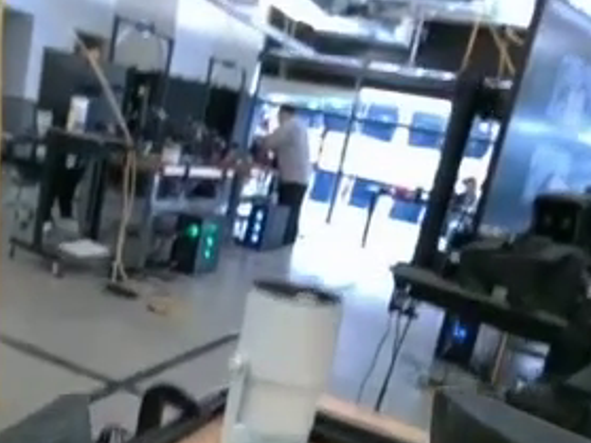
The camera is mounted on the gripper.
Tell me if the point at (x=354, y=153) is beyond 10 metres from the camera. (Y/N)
N
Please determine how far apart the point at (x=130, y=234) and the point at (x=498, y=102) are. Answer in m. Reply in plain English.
Approximately 4.10 metres.
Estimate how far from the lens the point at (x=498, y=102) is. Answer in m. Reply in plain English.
1.50 metres, roughly.
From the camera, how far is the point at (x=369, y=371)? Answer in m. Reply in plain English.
The camera is 3.94 metres from the point at (x=369, y=371).
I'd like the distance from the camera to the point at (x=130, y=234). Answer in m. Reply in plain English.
Roughly 5.22 metres.
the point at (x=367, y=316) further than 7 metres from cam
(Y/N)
N
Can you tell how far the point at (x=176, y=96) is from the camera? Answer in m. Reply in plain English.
I'd say 5.42 metres.
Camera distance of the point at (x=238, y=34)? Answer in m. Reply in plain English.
Estimated at 6.11 metres.
